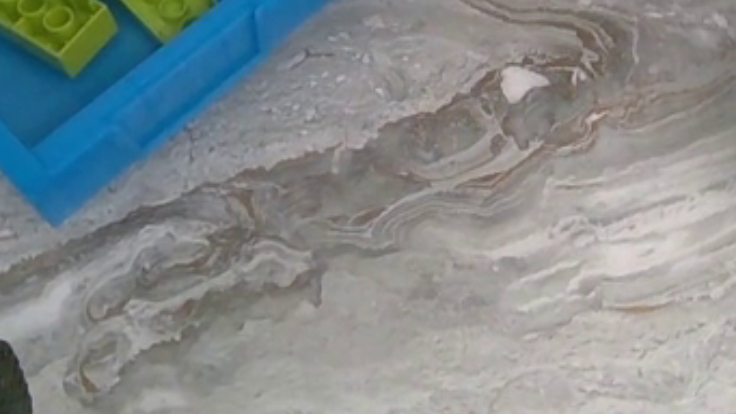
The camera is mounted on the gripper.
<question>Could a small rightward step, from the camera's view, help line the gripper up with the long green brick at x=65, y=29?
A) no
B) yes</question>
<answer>A)</answer>
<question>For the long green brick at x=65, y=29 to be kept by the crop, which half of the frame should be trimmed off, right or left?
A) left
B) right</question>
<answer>B)</answer>
